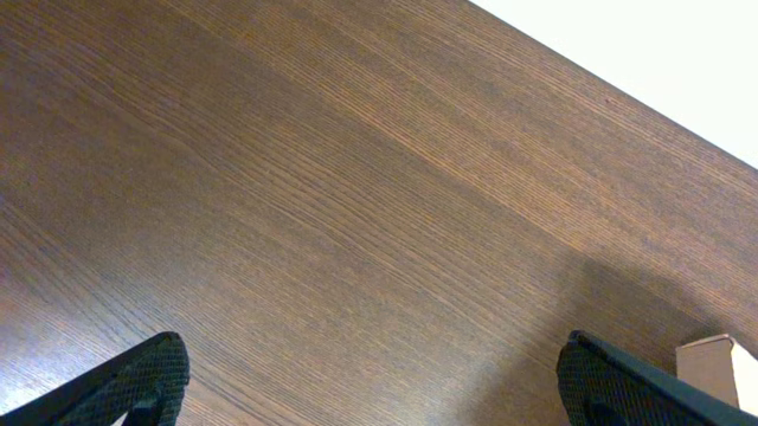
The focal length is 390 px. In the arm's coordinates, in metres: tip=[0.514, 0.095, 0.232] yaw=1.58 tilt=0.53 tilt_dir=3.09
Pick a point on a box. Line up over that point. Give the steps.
Box: at (717, 366)
Where the gripper would land: (369, 271)
Error right in the picture ~ 0.286 m
Error up in the picture ~ -0.074 m
Picture right, in the arm's axes = (cos(yaw), sin(yaw)) = (cos(1.58), sin(1.58)) = (-0.009, 1.000)
Picture up, in the arm's axes = (-sin(yaw), cos(yaw)) = (-1.000, -0.009)
Move = error right * picture right + error up * picture up = 0.286 * (-0.009, 1.000) + (-0.074) * (-1.000, -0.009) = (0.071, 0.287) m
Goal = tip + move = (0.514, 0.095) + (0.071, 0.287) = (0.585, 0.382) m
Length of the move = sqrt(0.071**2 + 0.287**2) = 0.296 m
Lined up to begin with (within 0.02 m)? 0.296 >= 0.02, so no
